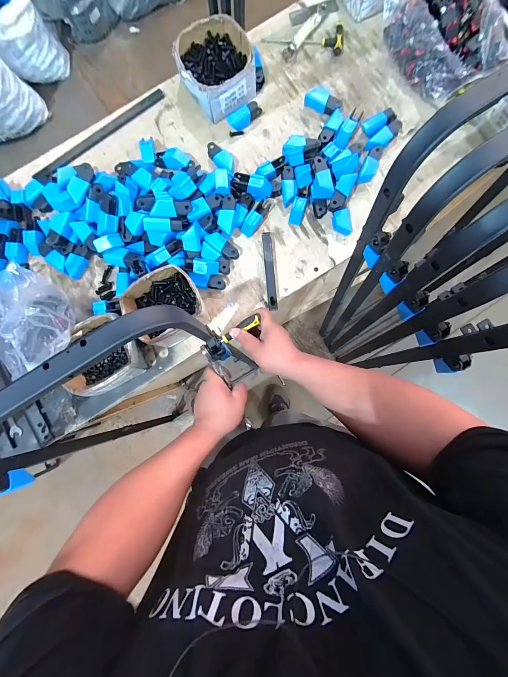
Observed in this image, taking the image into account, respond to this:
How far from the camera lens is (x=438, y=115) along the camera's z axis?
1.170ft

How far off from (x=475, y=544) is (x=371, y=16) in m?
1.114

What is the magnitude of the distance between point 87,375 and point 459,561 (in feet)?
2.202

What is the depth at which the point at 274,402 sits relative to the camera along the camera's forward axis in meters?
1.337

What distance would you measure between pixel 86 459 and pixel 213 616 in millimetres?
1572

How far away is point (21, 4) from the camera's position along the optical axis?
1450 millimetres

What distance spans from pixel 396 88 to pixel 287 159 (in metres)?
0.364

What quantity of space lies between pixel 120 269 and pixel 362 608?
2.213 ft

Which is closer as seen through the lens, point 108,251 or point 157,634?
point 157,634

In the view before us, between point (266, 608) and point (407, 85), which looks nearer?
point (266, 608)

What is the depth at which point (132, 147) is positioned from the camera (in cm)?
69.1

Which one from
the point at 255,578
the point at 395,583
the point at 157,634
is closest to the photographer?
the point at 395,583

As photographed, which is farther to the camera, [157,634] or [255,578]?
[255,578]

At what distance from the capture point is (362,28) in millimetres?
726

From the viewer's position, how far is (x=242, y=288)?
2.129ft

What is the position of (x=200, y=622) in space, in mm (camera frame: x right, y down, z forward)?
(-38, 201, 196)

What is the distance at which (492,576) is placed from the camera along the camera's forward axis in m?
0.165

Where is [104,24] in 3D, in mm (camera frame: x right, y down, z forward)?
(-922, -1935, 1704)

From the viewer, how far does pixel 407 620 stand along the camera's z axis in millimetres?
163

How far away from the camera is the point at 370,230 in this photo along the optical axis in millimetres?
516

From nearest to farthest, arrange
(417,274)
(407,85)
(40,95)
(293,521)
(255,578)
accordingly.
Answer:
(255,578) → (293,521) → (417,274) → (407,85) → (40,95)

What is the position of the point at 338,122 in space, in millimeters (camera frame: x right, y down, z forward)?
(204, -521, 665)

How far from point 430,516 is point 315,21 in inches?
42.30
